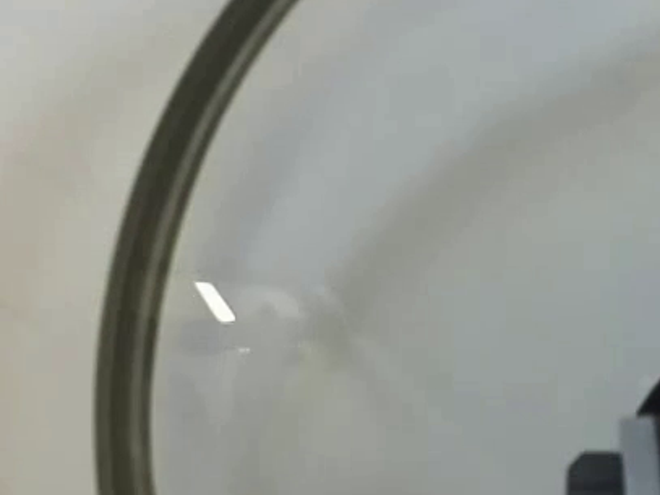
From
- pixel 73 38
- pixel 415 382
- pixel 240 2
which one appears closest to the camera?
pixel 240 2

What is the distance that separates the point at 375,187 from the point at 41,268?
7.3cm

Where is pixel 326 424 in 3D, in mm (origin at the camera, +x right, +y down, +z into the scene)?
(-1, 36, 245)

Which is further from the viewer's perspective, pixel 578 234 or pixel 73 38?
pixel 73 38

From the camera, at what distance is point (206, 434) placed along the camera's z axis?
0.248m

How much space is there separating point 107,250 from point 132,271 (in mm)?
41

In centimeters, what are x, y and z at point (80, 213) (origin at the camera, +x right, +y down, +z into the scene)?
(-4.9, -0.6, 26.3)

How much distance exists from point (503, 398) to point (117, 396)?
0.071 metres

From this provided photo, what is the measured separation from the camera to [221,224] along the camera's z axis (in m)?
0.245

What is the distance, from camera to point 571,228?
0.227 metres

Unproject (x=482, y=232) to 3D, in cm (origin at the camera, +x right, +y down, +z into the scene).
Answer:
(2.9, -0.3, 23.3)

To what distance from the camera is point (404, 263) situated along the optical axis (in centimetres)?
23.9

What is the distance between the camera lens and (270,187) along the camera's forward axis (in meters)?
0.243

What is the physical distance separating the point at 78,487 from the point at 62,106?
78 millimetres

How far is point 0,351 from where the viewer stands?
26.9 cm

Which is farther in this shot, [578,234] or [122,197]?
[122,197]

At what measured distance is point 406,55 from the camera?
235 millimetres

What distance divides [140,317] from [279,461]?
0.045m

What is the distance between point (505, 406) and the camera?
9.16 inches

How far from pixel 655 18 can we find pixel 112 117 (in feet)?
0.364

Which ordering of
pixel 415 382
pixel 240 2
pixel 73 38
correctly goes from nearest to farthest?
pixel 240 2 → pixel 415 382 → pixel 73 38

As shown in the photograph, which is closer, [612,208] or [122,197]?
[612,208]

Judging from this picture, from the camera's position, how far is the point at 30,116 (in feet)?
0.872
